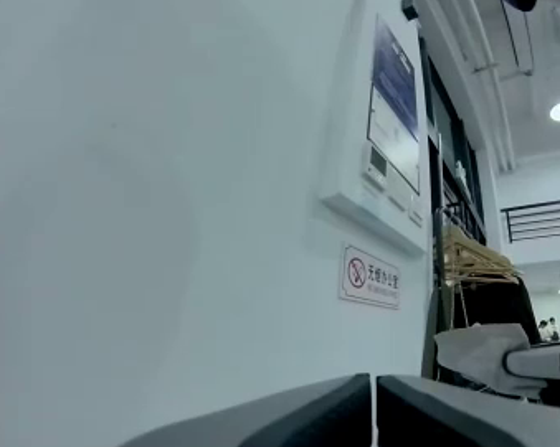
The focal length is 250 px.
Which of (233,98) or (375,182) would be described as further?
(375,182)

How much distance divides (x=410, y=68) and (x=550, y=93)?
225.71 inches

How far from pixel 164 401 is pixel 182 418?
3.0 centimetres

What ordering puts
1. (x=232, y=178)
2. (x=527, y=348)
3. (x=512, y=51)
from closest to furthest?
1. (x=527, y=348)
2. (x=232, y=178)
3. (x=512, y=51)

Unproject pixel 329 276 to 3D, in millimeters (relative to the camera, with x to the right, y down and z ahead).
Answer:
(88, 98, 452)

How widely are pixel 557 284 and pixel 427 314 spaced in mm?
6711

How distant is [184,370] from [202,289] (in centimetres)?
9.5

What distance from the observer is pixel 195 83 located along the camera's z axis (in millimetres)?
352

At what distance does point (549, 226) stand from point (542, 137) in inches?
89.70

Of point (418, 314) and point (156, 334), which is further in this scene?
point (418, 314)

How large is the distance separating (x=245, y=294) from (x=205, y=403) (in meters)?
0.15

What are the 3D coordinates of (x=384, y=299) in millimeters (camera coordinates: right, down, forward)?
(246, 186, 551)

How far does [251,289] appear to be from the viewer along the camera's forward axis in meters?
0.35

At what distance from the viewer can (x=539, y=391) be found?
120mm

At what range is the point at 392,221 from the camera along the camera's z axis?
0.55m

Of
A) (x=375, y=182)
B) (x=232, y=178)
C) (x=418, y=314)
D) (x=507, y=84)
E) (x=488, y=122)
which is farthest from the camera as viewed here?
(x=488, y=122)

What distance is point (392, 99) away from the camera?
2.276 feet

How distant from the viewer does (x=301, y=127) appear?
0.48 meters

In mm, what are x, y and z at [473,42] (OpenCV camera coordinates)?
(2883, -3294, 2935)

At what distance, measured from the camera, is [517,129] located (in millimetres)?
4069

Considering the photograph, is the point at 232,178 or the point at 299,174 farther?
the point at 299,174

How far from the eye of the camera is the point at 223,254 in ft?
1.10

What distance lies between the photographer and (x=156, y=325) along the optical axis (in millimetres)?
265
